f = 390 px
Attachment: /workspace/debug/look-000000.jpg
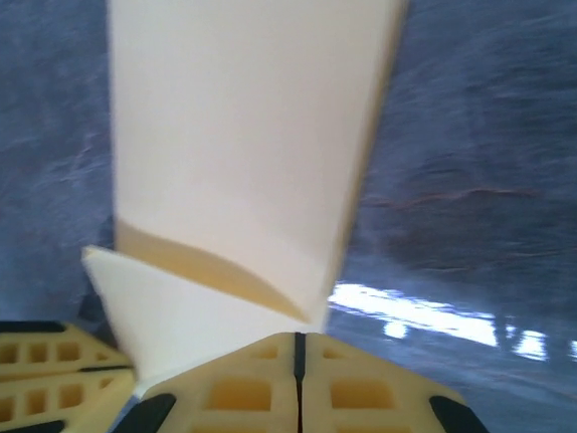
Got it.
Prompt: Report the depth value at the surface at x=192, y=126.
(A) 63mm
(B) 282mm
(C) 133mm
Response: C

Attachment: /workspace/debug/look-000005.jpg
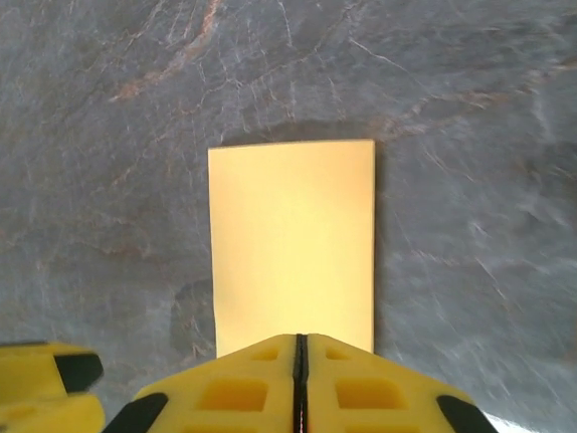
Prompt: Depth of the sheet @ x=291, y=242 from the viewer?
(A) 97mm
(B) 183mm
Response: B

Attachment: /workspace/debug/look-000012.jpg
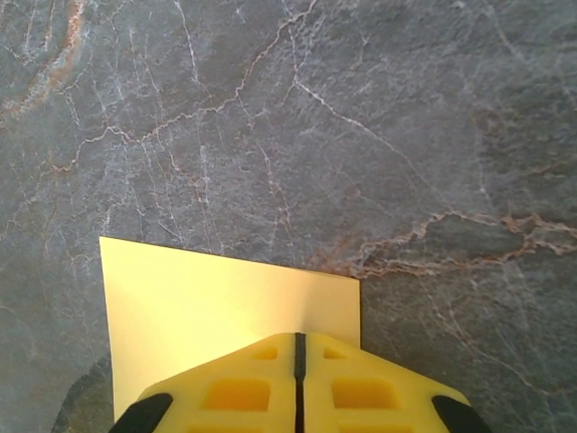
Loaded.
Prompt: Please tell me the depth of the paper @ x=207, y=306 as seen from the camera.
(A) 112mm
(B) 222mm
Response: A

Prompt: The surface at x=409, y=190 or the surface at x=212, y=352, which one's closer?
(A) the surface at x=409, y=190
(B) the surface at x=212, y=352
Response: A

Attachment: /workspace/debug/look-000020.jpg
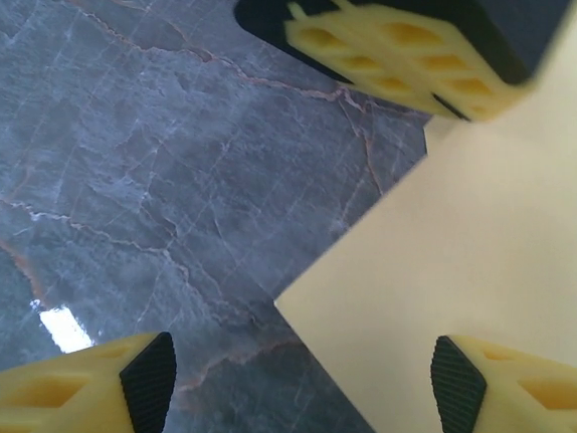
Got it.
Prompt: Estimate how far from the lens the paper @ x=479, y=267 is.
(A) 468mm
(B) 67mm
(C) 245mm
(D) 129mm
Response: D

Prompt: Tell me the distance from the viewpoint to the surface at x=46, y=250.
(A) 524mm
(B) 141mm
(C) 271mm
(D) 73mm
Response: B

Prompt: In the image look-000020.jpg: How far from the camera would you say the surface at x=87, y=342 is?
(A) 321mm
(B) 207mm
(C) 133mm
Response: C

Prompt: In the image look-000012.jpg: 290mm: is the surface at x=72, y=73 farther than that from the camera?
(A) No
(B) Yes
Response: A

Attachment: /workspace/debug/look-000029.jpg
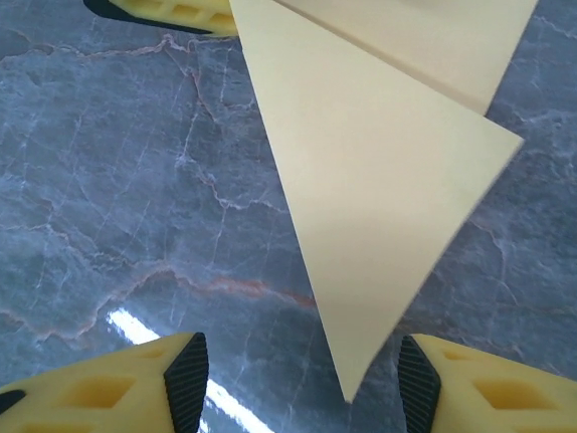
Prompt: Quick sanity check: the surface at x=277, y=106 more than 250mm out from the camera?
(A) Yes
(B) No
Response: B

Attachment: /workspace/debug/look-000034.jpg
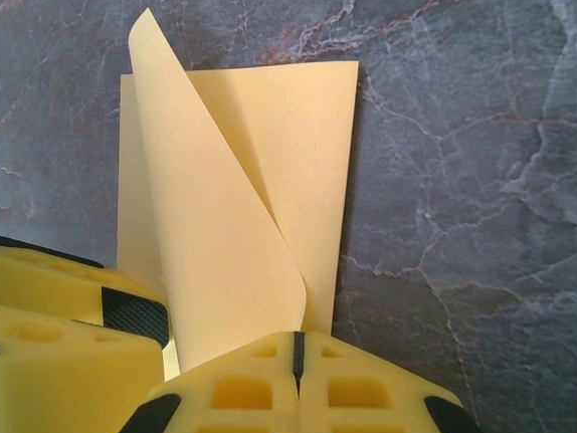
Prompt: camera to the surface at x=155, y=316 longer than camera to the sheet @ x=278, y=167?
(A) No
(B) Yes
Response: B

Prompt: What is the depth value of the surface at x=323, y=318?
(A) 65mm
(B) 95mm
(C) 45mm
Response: B

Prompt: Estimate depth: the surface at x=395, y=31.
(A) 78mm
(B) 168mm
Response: A

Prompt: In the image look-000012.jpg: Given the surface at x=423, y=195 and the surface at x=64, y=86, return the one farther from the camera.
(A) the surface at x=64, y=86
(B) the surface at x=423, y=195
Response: A

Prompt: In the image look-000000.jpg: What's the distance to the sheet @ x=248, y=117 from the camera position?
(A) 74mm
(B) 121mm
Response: B

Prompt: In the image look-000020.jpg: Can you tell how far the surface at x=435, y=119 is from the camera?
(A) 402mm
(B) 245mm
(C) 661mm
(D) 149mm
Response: D

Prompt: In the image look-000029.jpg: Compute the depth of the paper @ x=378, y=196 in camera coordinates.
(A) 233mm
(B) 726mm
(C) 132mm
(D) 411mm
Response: C

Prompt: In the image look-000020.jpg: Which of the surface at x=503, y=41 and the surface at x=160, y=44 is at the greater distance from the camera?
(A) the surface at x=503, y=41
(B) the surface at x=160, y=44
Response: B

